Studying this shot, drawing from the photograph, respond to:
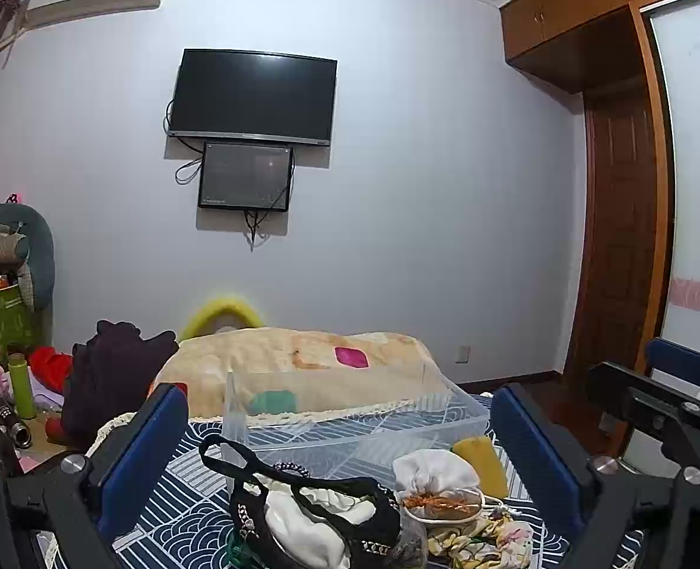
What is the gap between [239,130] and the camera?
143.2cm

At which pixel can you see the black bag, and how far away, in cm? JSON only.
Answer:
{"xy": [317, 517], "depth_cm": 21.1}

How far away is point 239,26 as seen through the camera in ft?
4.587

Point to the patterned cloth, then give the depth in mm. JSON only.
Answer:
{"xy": [198, 541], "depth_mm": 227}

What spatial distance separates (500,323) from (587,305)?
0.664 metres

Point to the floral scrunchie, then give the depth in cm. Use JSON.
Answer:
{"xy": [483, 544], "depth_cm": 21.1}

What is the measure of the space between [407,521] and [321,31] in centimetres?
194.2

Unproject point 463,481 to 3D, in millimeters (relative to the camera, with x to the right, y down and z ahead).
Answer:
(88, 151, 243)

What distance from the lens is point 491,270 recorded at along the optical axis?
77.86 inches

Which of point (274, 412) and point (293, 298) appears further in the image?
point (293, 298)

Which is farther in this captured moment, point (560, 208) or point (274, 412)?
point (560, 208)

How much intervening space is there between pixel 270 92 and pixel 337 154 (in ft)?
1.412

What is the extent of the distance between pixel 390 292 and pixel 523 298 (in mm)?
908

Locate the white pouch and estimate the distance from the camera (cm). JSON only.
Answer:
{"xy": [435, 478], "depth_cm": 24.8}

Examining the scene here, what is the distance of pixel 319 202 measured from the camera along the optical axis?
1.654 m

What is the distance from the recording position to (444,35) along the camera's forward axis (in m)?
1.687

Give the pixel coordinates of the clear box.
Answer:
(340, 416)

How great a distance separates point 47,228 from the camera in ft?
4.090

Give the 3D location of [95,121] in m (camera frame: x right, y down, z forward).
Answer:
(-1.191, -0.767, 1.284)

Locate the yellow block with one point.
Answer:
[483, 464]

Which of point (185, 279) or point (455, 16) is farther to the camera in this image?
point (455, 16)

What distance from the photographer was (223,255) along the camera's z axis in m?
1.570

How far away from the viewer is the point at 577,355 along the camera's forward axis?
2080 mm
